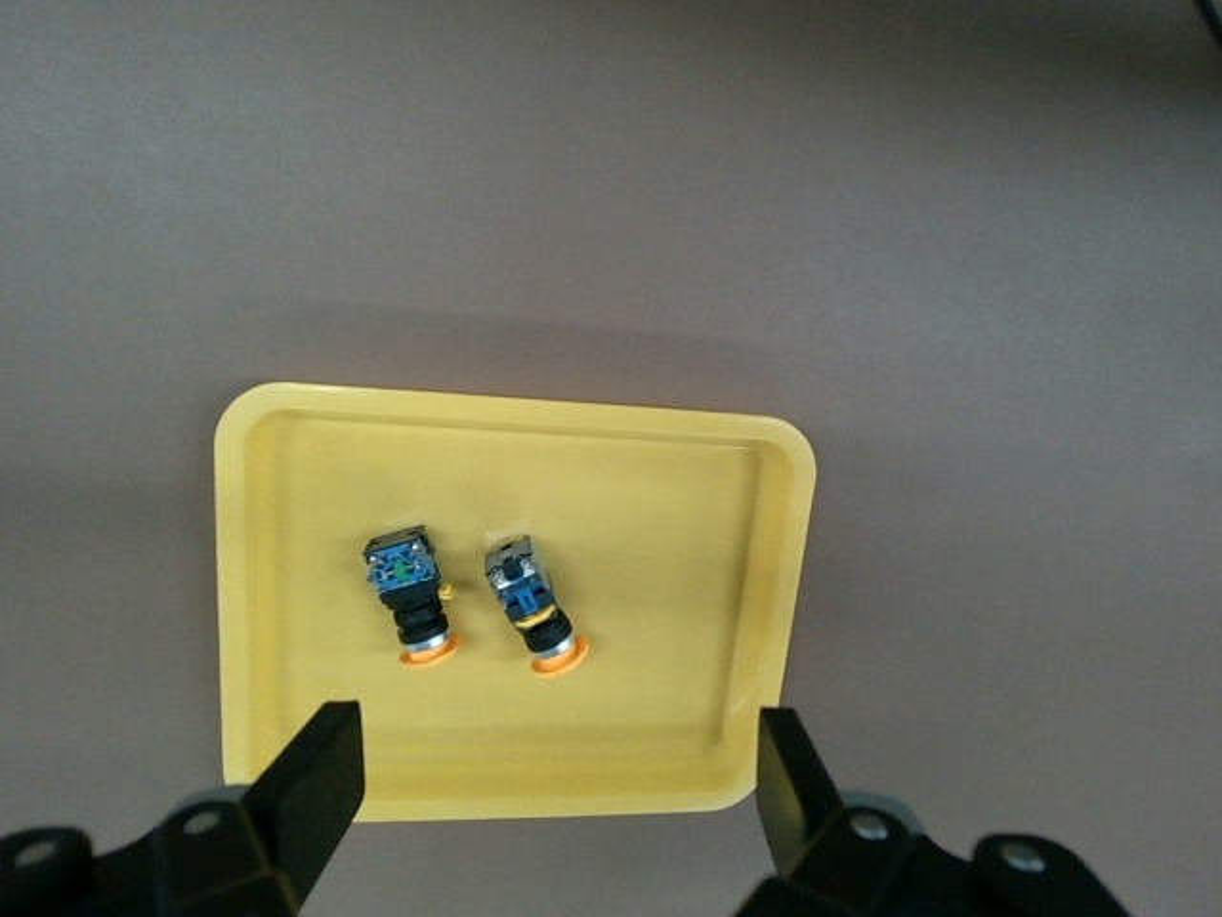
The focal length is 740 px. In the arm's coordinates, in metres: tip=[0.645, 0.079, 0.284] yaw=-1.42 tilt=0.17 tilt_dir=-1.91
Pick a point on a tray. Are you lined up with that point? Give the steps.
Tray: pixel (663, 516)
Going straight down, the gripper lands at: (519, 470)
Gap right in the image: about 0.088 m
Gap up in the image: about -0.033 m
Image right, in the arm's axes = (cos(yaw), sin(yaw)) = (cos(-1.42), sin(-1.42)) = (0.150, -0.989)
Image up, in the arm's axes = (-sin(yaw), cos(yaw)) = (0.989, 0.150)
Move = gap right * image right + gap up * image up = 0.088 * (0.150, -0.989) + (-0.033) * (0.989, 0.150) = (-0.019, -0.092) m
Target = tip + move = (0.645, 0.079) + (-0.019, -0.092) = (0.626, -0.013) m
Length of the move = sqrt((-0.019)^2 + (-0.092)^2) = 0.094 m
Lined up (within 0.02 m)? 0.094 >= 0.02, so no
